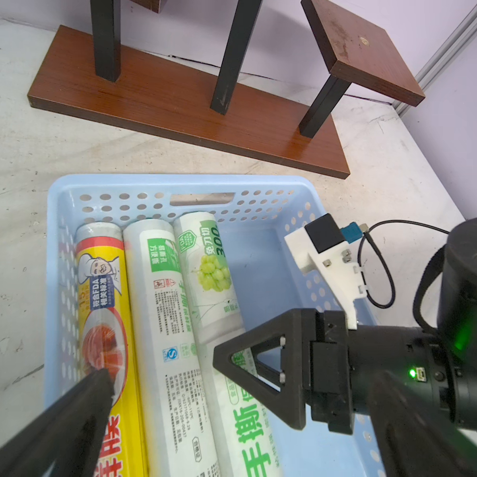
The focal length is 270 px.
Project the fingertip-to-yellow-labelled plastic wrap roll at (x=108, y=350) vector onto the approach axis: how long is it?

84 millimetres

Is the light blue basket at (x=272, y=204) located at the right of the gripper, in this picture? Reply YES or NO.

YES

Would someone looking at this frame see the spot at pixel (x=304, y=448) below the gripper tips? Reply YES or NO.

YES

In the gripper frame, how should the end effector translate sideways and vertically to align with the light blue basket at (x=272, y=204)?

right 34 millimetres, down 26 millimetres

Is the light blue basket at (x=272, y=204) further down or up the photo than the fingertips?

up

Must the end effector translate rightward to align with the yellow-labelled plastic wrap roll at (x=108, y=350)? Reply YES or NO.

NO

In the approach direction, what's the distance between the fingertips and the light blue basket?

241 millimetres

